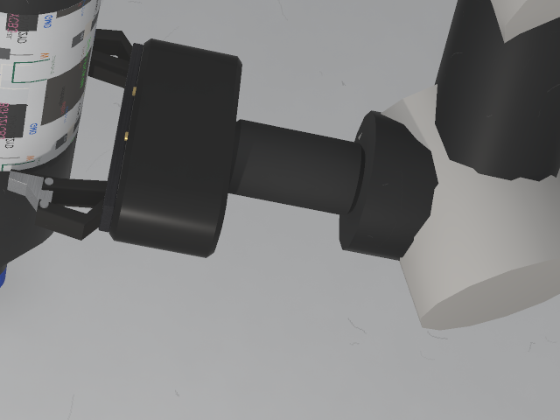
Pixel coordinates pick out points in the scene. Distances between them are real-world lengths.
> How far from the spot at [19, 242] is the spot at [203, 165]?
12.7 centimeters
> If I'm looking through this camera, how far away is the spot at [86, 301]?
92.5 centimeters
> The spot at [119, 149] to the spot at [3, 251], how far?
10.0 centimeters
